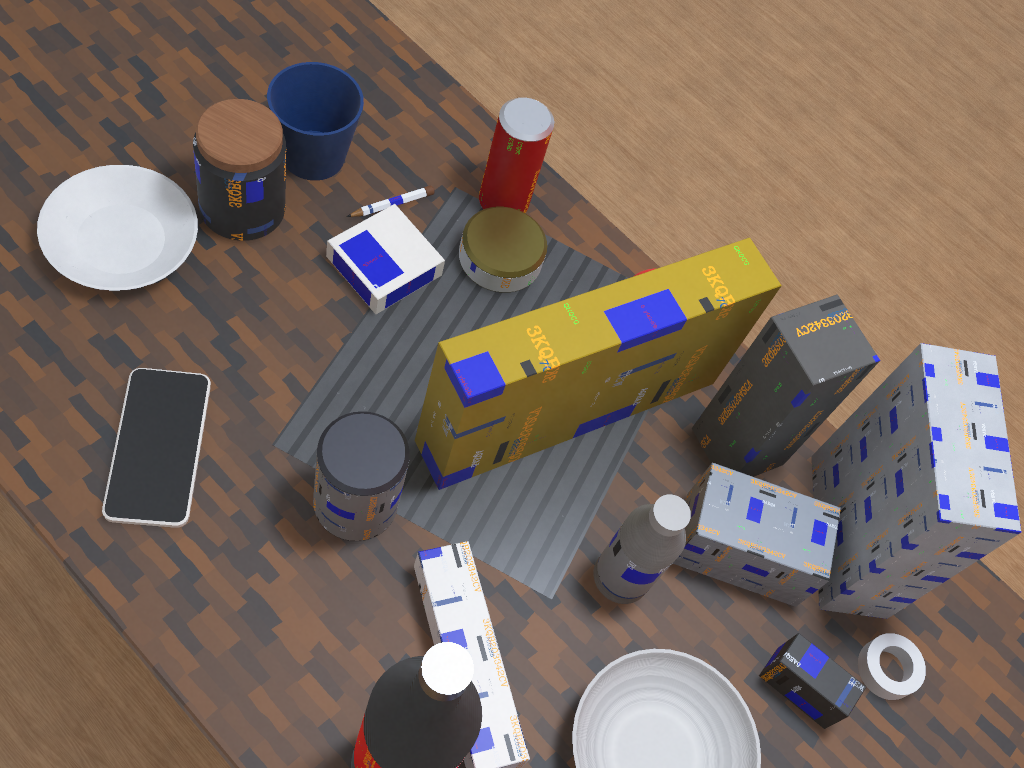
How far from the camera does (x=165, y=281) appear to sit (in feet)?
3.581

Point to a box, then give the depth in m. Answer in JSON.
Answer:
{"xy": [385, 258], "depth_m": 1.113}

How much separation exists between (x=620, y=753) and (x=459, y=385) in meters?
0.336

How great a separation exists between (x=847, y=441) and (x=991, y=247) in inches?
52.33

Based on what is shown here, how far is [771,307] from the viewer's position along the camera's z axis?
6.666ft

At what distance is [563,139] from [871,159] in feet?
2.008

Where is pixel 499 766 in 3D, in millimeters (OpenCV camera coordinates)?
(-10, 297, 900)

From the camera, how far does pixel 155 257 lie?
3.600 ft

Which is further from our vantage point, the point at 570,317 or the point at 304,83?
the point at 304,83

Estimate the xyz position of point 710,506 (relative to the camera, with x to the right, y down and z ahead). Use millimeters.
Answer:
(171, 105, 998)

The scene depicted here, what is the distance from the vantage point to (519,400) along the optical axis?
939 millimetres

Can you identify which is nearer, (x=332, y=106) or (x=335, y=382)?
(x=335, y=382)

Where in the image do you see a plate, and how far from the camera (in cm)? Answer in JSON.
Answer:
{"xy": [117, 227], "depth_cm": 110.5}

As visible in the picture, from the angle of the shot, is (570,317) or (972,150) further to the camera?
(972,150)

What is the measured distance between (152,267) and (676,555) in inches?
21.76

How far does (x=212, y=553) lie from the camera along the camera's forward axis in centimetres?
97.7

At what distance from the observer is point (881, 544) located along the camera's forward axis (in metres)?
0.949

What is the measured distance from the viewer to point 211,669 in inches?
36.70

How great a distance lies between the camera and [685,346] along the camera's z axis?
101.1 centimetres
